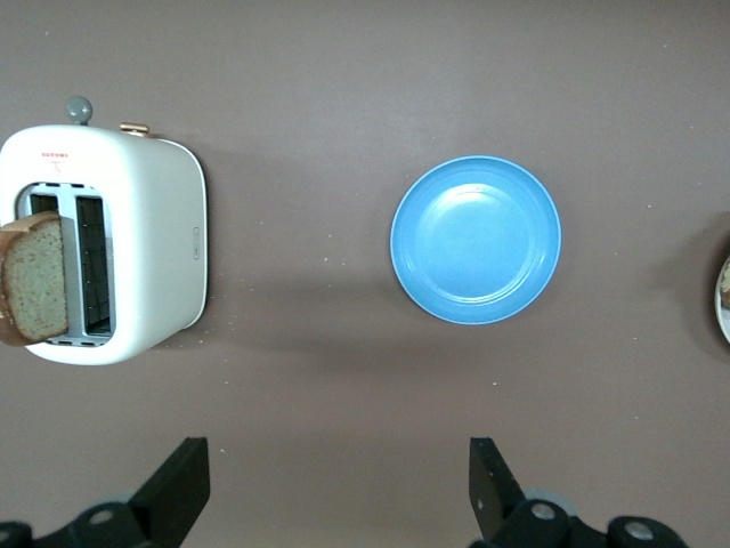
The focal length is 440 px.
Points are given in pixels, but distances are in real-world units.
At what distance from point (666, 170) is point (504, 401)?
0.34 meters

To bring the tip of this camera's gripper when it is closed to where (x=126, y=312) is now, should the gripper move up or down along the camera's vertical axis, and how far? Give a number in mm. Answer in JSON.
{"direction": "up", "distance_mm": 32}

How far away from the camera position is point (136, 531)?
9.7 centimetres

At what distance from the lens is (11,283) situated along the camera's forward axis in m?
0.34

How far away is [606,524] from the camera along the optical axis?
0.60 meters

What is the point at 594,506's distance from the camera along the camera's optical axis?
601mm

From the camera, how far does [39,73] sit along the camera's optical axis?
0.53 metres

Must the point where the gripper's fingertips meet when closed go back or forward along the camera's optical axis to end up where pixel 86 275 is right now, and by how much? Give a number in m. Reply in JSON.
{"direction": "forward", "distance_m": 0.253}

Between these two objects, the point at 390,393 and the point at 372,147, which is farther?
the point at 390,393

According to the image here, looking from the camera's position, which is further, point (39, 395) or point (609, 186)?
point (39, 395)

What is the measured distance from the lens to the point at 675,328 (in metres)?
0.55

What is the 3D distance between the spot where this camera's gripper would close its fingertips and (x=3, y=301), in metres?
0.33

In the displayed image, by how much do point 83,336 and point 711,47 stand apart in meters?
0.73

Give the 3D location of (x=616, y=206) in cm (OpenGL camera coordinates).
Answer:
(29.8, 8.8, -52.9)

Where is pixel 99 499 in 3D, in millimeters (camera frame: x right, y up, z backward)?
(-387, -317, -631)

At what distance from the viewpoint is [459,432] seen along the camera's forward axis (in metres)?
0.59

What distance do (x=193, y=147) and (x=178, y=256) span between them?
15.0 cm

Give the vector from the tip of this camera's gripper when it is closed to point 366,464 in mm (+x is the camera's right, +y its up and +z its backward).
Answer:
(8, -191, -439)

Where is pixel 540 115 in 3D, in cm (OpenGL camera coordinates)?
(20.0, 19.1, -51.4)

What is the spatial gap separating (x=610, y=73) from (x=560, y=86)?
57mm

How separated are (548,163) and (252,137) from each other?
0.35 m

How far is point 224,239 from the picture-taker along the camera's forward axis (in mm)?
554

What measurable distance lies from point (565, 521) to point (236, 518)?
2.113 feet

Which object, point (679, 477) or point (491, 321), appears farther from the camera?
point (679, 477)

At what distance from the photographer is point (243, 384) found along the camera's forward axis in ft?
1.93
